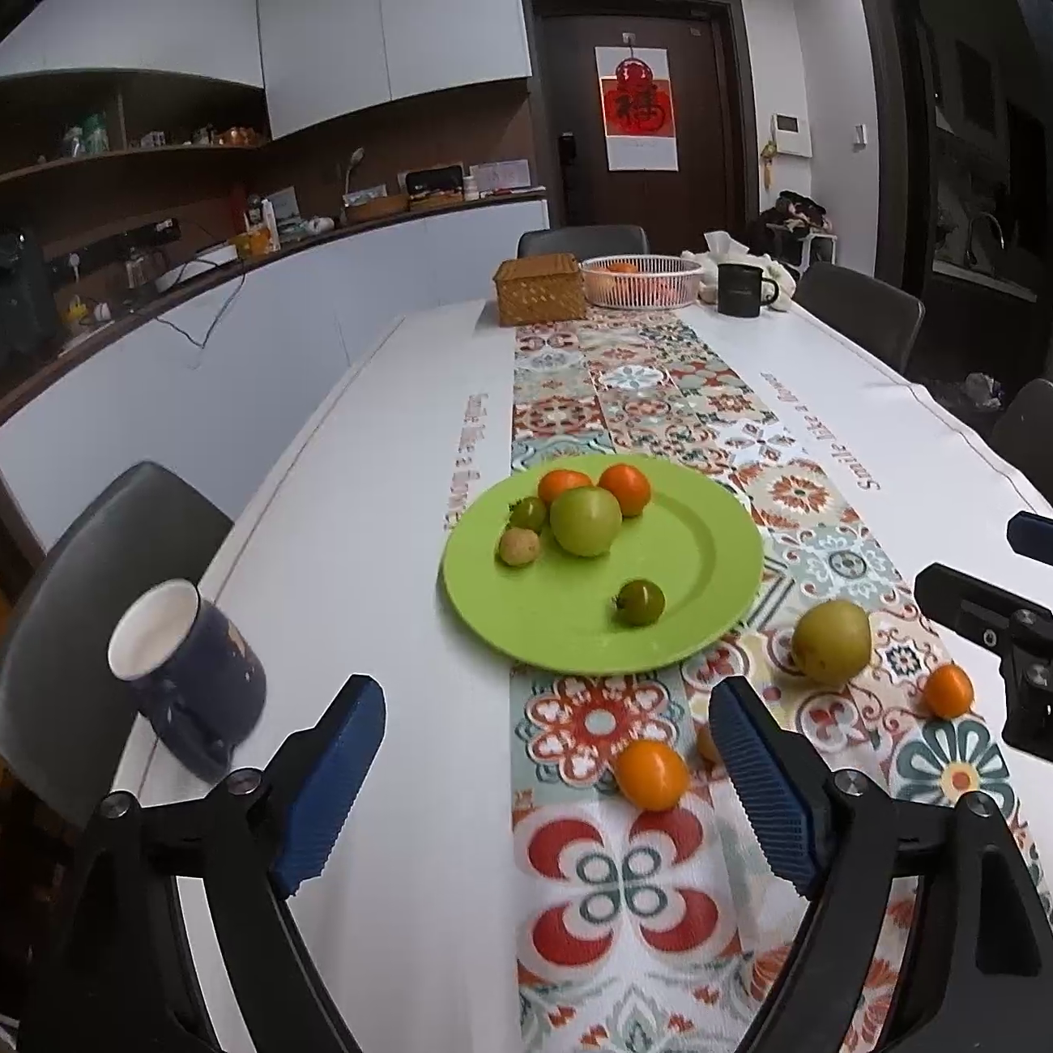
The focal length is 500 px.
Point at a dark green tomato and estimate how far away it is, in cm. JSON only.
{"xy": [639, 602], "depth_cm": 28.5}
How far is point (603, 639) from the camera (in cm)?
28.0
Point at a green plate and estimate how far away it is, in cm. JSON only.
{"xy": [715, 559], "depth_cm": 32.1}
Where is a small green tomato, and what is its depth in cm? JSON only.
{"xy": [528, 513], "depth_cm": 35.6}
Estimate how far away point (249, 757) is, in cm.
25.1
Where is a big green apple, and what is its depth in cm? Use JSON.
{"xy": [585, 519], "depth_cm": 32.1}
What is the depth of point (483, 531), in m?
0.36
